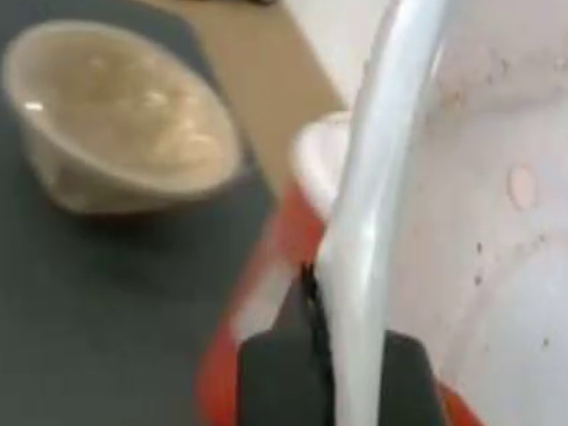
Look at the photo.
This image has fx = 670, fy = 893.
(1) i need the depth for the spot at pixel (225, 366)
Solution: About 18.9 in from the camera.
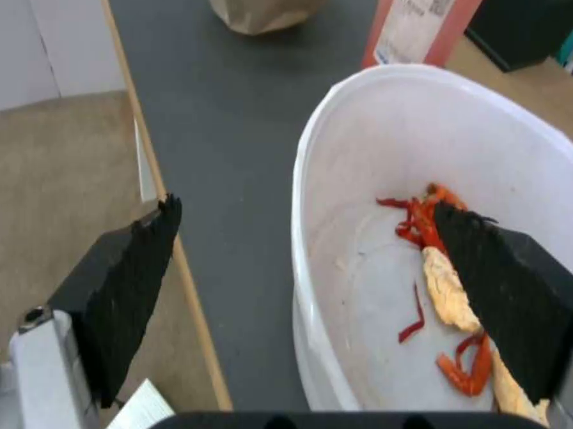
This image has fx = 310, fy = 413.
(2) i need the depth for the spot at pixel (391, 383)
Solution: About 8.3 in from the camera.
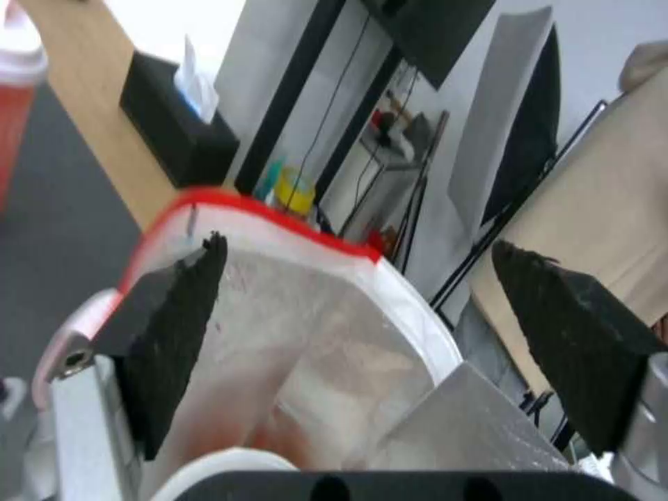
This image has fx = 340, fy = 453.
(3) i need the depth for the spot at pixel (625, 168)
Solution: About 26.8 in from the camera.
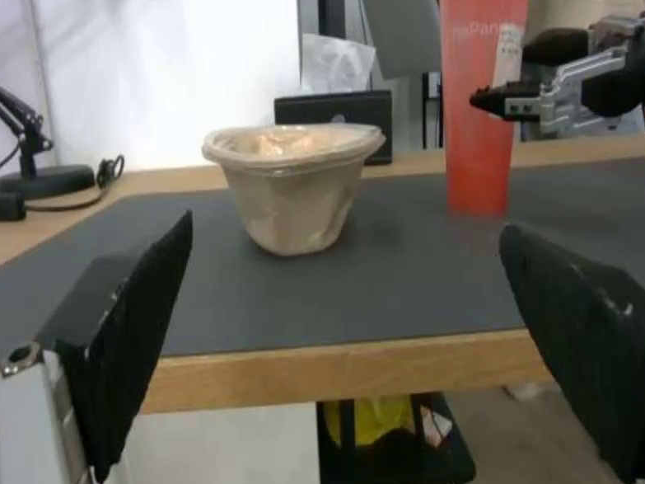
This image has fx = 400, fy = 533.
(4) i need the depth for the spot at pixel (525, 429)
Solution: About 54.0 in from the camera.
